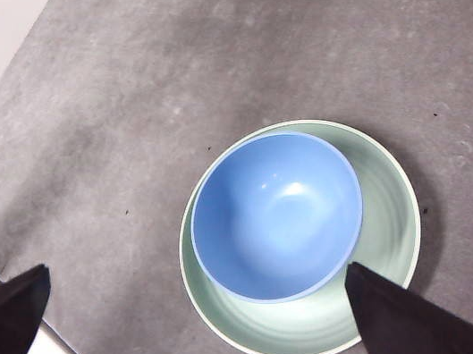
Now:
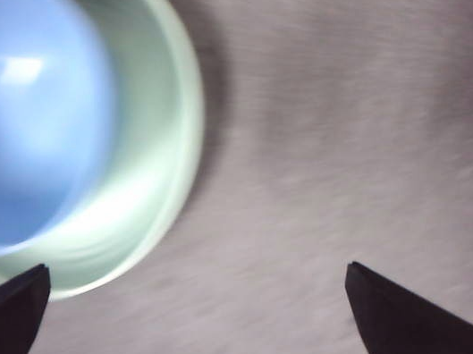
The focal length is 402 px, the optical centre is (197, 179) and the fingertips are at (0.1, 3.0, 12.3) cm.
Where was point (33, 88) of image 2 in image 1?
[292, 205]
